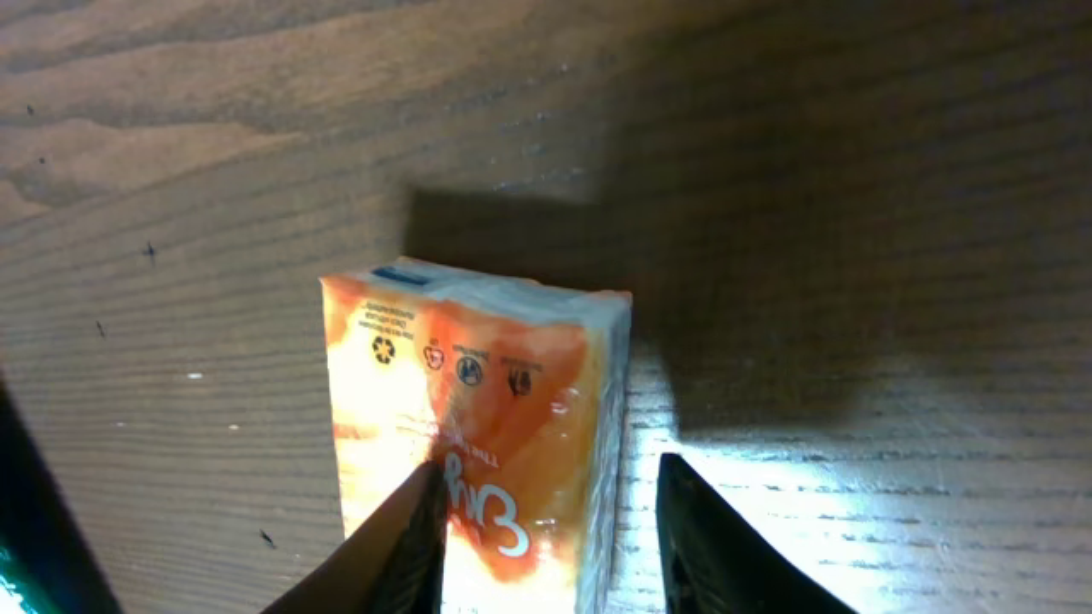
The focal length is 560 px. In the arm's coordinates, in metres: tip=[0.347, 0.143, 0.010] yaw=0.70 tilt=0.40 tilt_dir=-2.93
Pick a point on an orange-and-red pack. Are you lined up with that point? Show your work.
Orange-and-red pack: at (475, 357)
Where the gripper would land: (539, 507)
Gap right in the picture ~ -0.007 m
Gap up in the picture ~ 0.028 m
Picture right, in the arm's axes = (cos(yaw), sin(yaw)) = (cos(0.70), sin(0.70)) = (0.765, 0.644)
Picture up, in the arm's axes = (-sin(yaw), cos(yaw)) = (-0.644, 0.765)
Move = gap right * picture right + gap up * picture up = -0.007 * (0.765, 0.644) + 0.028 * (-0.644, 0.765) = (-0.023, 0.017) m
Goal = tip + move = (0.347, 0.143) + (-0.023, 0.017) = (0.324, 0.160) m
Length of the move = sqrt((-0.023)**2 + 0.017**2) = 0.029 m
Lined up (within 0.02 m)? 0.029 >= 0.02, so no
